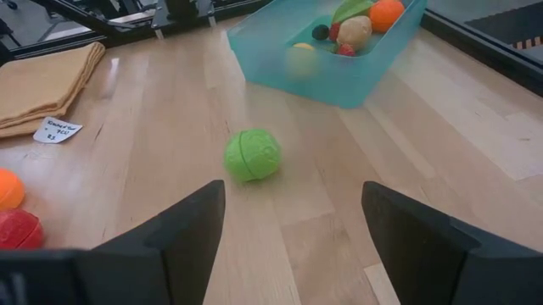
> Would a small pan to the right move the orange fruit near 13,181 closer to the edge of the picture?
yes
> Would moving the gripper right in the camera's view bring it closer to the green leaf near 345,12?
yes
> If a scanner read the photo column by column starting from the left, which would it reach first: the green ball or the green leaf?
the green ball
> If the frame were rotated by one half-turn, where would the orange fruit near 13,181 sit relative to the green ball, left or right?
right
